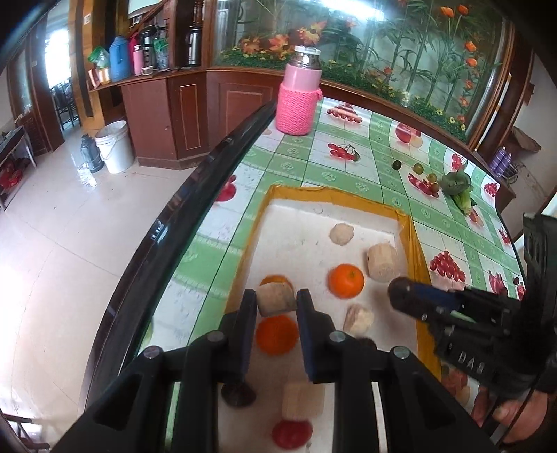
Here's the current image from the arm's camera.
Prompt: In this picture, how far from the camera is the orange at column 277, row 335? I need it in centimeters. Answer in JSON.
Response: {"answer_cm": 15.3}

Prompt: Where in the image do you see a beige chunk, and how far from the camera (in centimeters)? Answer in JSON.
Response: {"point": [275, 298], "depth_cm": 11.3}

